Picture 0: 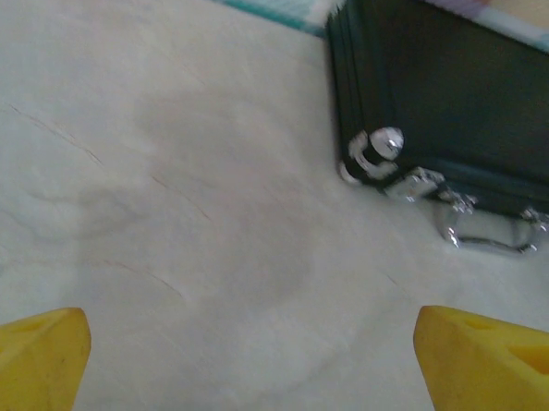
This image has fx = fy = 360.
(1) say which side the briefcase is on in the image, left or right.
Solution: right
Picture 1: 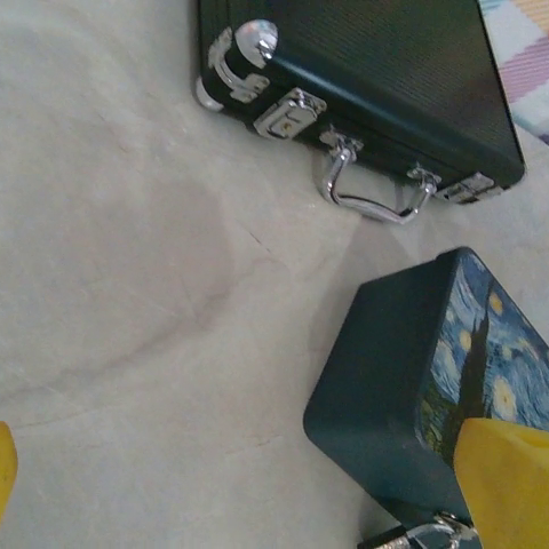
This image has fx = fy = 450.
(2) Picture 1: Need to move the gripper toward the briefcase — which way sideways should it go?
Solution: right
